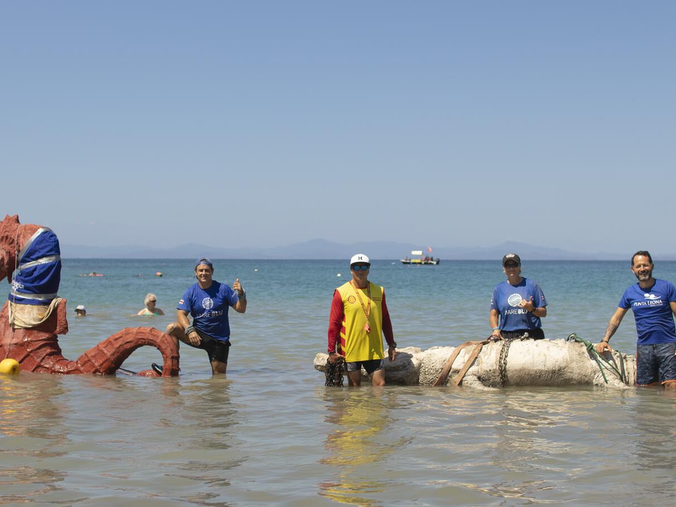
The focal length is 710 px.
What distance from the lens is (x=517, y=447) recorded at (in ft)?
20.6

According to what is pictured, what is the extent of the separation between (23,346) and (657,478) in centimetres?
820

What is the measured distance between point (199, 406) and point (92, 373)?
8.98ft

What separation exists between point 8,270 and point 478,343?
6.61 metres

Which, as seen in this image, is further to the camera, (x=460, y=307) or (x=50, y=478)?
(x=460, y=307)

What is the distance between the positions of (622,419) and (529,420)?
3.15 ft

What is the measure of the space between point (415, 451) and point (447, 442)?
0.42 m

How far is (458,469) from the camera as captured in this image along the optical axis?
5.67 m

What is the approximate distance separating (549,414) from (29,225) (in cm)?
736

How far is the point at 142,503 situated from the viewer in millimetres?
4865

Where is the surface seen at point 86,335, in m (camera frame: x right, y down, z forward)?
(-5.81, 1.90, 16.47)

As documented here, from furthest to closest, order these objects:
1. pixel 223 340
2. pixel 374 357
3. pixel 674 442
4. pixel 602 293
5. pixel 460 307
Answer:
pixel 602 293, pixel 460 307, pixel 223 340, pixel 374 357, pixel 674 442

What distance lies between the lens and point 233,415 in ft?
25.5

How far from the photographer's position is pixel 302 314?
76.3ft

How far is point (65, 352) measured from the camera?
13710 mm

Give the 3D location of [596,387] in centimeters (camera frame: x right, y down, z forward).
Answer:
(332, 172, 920)

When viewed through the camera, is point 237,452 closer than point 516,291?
Yes

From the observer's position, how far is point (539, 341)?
9262 mm

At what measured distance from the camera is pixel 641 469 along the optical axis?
561 cm

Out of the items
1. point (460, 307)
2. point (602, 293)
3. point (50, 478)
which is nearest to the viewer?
point (50, 478)

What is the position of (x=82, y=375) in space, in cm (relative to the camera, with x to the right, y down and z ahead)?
(-360, 172, 1005)

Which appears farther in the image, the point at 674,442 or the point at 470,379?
the point at 470,379

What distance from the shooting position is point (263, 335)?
16.9 meters
